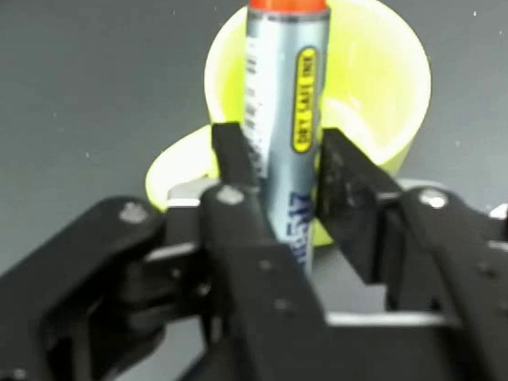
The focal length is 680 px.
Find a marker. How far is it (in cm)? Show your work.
Pixel: (289, 14)
Edge pixels: (243, 118), (319, 124)
Span in pixels = sqrt((319 - 243)^2 + (124 - 118)^2) = 76 px
Actual span ≈ 1.7 cm
Depth = focal length * actual span / span in pixels = 680 * 1.7 / 76 = 15.2 cm
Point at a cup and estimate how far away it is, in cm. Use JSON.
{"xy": [375, 101], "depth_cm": 28.9}
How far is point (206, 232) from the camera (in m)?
0.117
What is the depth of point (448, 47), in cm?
36.5
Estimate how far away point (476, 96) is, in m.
0.350
